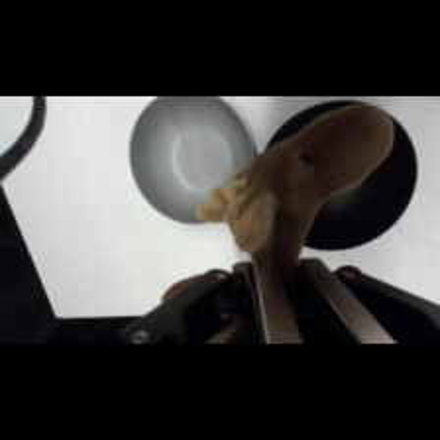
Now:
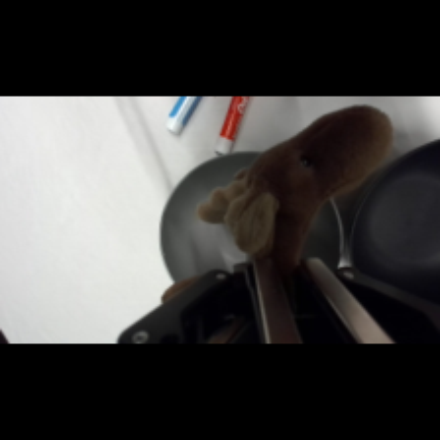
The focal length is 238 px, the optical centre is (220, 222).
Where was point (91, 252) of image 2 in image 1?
[85, 160]
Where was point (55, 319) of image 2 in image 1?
[53, 210]
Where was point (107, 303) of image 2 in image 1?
[92, 203]
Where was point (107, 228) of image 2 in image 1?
[99, 142]
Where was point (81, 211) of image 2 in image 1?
[82, 125]
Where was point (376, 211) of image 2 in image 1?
hidden
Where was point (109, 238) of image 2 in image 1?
[100, 151]
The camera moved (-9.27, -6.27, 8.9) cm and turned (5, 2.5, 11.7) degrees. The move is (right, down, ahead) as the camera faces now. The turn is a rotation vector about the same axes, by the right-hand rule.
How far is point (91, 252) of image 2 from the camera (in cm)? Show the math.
Same point in image 1: (85, 160)
Lens distortion: small
Corrected for the turn = (85, 160) rotated by (-5, -2.5, -11.7) degrees = (65, 210)
Shift in y = 210 - 252 = -42 px
Pixels from centre = 210 - 222 = -12 px
Depth = (focal length * move down - pixels from centre * move ahead) / shift = (238 * (-6.27) - (-12) * 8.9) / (-42) = (-1492.26 - (-106.8)) / (-42) = -1385.46 / (-42) = 33.0 cm
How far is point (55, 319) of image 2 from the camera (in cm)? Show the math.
Same point in image 1: (53, 210)
Lens distortion: small
Corrected for the turn = (53, 210) rotated by (-5, -2.5, -11.7) degrees = (39, 267)
Shift in y = 267 - 319 = -52 px
Pixels from centre = 267 - 222 = 45 px
Depth = (focal length * move down - pixels from centre * move ahead) / shift = (238 * (-6.27) - 45 * 8.9) / (-52) = (-1492.26 - 400.5) / (-52) = -1892.76 / (-52) = 36.4 cm
